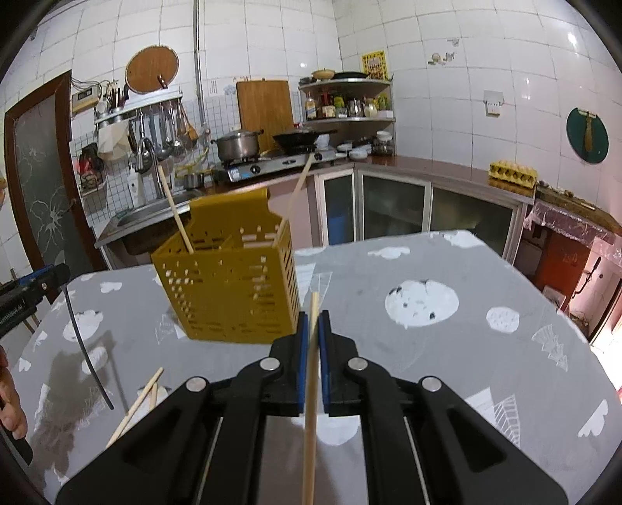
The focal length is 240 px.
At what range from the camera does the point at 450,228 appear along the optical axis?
3.729ft

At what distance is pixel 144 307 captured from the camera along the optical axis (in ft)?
1.108

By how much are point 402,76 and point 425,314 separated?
1.915 m

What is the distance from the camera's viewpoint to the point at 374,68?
4.996ft

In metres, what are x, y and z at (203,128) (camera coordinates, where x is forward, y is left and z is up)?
(1.278, 0.697, 0.818)

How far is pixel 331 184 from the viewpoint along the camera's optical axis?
1429 mm

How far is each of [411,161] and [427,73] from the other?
73.3 centimetres

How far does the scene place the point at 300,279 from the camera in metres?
0.377

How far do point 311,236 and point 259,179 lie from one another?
0.533m

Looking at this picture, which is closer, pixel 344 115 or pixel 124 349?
pixel 124 349

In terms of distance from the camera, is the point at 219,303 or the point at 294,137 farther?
the point at 294,137

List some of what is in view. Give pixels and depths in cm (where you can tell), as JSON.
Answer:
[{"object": "single wooden chopstick", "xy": [311, 388], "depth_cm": 10.2}, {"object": "patterned grey tablecloth", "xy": [427, 349], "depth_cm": 23.6}, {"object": "thin dark rod", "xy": [83, 349]}, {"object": "holder", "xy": [229, 287], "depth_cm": 23.6}]

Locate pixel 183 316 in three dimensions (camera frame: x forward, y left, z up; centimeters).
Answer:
(26.5, 16.3, -7.8)

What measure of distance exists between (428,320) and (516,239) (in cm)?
95.6

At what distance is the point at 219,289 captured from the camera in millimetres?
239

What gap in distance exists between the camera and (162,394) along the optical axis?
202 millimetres

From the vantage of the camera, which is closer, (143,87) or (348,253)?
(348,253)

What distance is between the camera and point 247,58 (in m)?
1.266
